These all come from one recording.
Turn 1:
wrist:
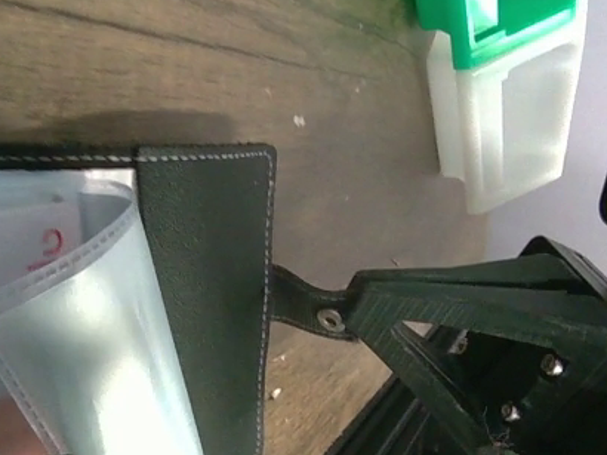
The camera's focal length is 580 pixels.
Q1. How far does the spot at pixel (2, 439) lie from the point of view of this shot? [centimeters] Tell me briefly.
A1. Looks like 9.4 centimeters.

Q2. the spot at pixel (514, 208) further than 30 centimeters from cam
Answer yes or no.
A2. Yes.

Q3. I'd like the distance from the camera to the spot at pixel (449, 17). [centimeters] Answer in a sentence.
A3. It's about 31.4 centimeters away.

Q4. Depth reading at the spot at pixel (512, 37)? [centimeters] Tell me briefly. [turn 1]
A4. Close to 32.0 centimeters.

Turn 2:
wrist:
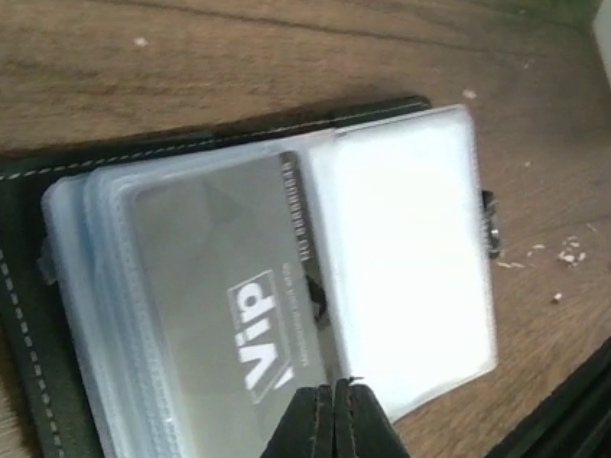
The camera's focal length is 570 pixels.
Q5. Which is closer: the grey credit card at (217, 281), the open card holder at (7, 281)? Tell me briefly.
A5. the open card holder

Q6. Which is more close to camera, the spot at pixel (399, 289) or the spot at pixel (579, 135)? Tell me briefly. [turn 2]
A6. Going with the spot at pixel (399, 289).

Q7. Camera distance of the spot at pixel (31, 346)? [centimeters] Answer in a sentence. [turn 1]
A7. The spot at pixel (31, 346) sits about 9.0 centimeters away.

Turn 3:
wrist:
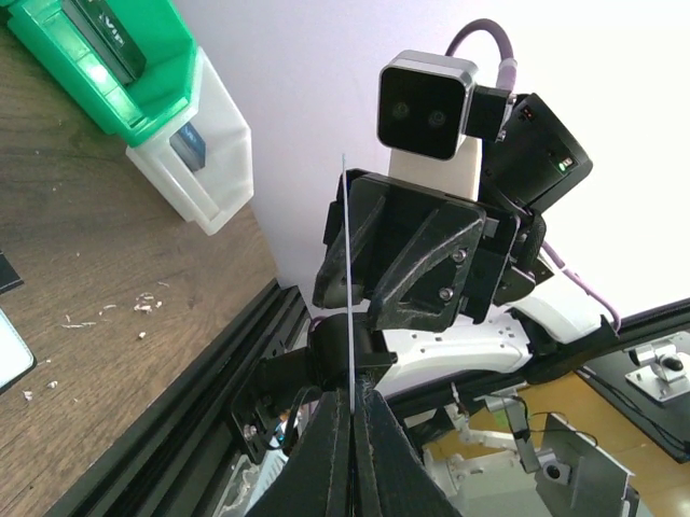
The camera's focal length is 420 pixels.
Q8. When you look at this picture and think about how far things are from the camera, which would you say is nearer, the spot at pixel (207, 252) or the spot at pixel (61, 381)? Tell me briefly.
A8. The spot at pixel (61, 381), it seems.

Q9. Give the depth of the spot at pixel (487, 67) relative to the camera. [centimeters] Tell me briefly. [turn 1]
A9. Roughly 32.8 centimeters from the viewpoint.

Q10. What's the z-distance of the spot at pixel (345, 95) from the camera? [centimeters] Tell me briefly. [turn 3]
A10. Roughly 72.1 centimeters from the viewpoint.

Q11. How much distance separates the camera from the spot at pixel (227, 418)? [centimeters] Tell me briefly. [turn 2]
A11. 13.4 centimeters or so.

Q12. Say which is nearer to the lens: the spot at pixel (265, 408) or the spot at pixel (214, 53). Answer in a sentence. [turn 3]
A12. That's the spot at pixel (265, 408).

